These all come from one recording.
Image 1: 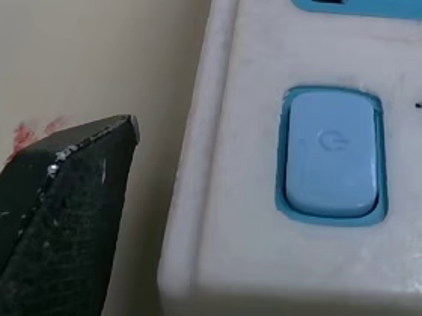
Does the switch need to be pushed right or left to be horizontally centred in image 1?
left
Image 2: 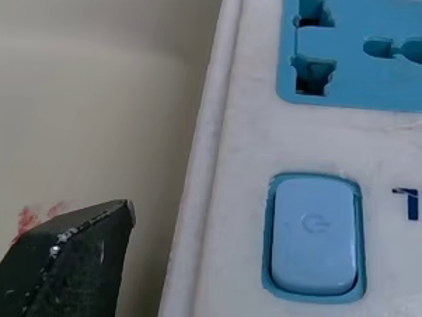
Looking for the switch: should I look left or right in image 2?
right
